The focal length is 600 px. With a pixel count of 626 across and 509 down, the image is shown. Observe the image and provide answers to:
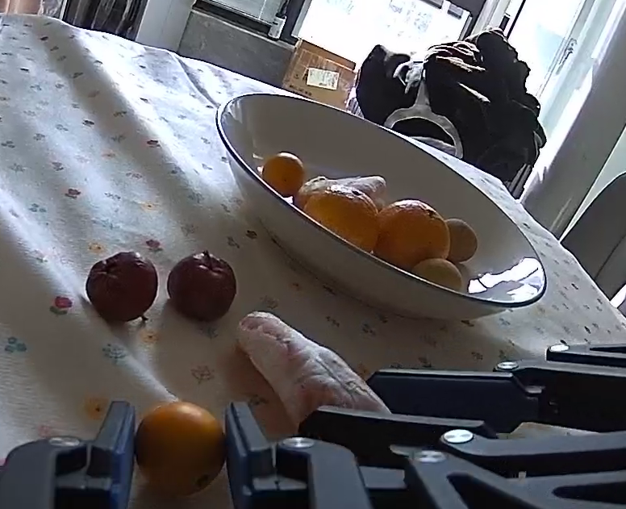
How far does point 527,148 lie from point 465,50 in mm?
269

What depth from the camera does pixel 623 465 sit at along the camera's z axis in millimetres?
115

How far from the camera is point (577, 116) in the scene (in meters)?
1.286

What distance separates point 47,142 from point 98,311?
0.432ft

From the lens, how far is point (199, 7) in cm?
271.7

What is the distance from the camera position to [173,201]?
28.2cm

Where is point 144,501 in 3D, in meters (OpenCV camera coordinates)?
(-0.043, 0.067, 0.148)

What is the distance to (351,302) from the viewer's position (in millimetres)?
280

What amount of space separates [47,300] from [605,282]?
4.046ft

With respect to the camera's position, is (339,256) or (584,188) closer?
(339,256)

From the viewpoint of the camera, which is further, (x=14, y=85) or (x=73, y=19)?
(x=73, y=19)

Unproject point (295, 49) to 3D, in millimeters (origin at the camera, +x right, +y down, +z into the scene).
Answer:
(-50, -875, 2476)

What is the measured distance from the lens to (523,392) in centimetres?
17.2

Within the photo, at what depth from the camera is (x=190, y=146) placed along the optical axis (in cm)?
35.1

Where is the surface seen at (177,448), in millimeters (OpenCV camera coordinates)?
(-29, 44, 127)

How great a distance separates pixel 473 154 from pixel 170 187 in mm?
1071

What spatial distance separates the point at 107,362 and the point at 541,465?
0.428ft

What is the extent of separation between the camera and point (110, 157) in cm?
29.9

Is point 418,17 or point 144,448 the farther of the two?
point 418,17

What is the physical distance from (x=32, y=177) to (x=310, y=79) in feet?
7.631

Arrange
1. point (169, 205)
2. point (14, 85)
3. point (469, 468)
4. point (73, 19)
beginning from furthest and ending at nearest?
point (73, 19), point (14, 85), point (169, 205), point (469, 468)

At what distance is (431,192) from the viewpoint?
1.336ft

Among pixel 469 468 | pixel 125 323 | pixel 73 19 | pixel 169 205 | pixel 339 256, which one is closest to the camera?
pixel 469 468
